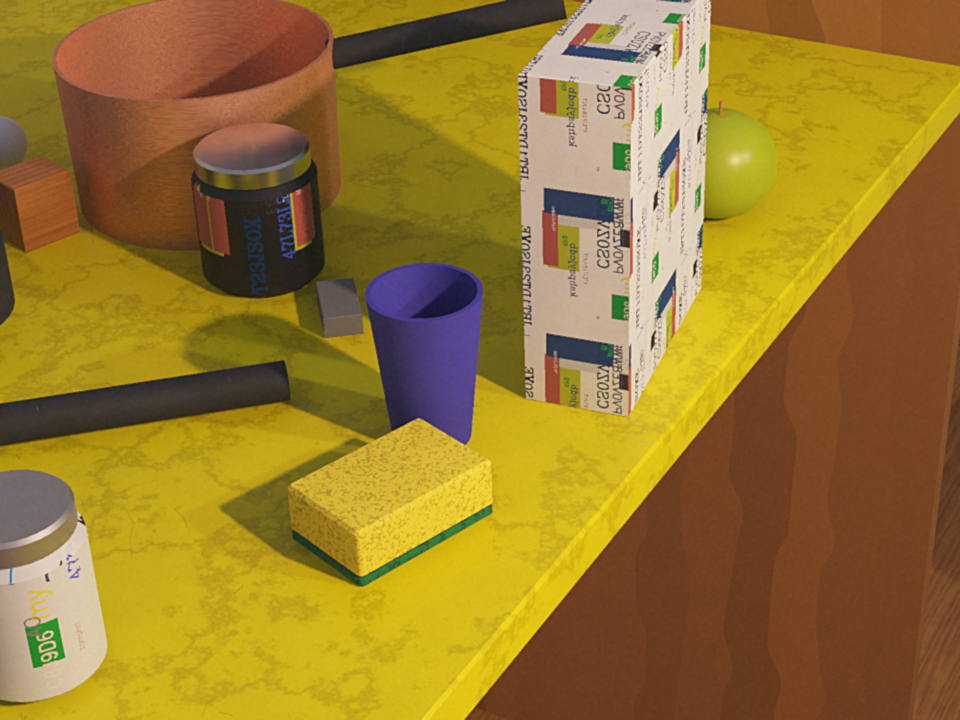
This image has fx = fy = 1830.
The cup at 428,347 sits 40 in from the camera.
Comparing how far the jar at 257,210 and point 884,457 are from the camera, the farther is point 884,457.
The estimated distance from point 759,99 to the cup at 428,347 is 22 in.
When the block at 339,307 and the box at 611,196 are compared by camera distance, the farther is the block.
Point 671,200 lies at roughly 43 in from the camera.
